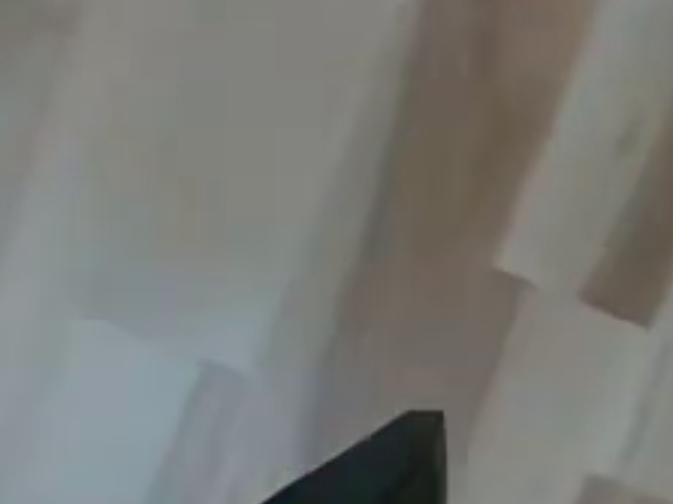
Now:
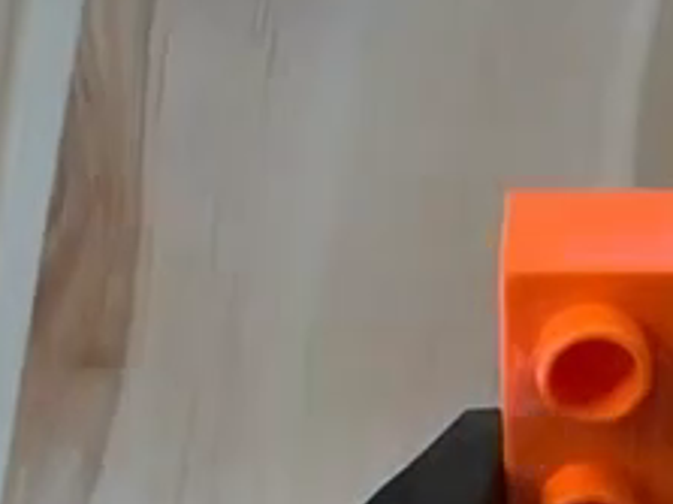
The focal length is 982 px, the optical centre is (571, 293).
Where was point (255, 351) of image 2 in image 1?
out of view
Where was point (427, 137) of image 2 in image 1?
out of view
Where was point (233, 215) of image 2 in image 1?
out of view
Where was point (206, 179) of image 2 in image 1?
out of view
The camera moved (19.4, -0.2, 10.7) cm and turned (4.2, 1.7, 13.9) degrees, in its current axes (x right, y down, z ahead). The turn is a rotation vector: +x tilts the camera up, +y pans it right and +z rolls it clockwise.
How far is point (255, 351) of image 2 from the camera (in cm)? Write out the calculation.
In image 1: out of view, so can't triangulate
Estimated depth ≈ 16.7 cm
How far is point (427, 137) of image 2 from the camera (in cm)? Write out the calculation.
In image 1: out of view, so can't triangulate
Estimated depth ≈ 17.0 cm
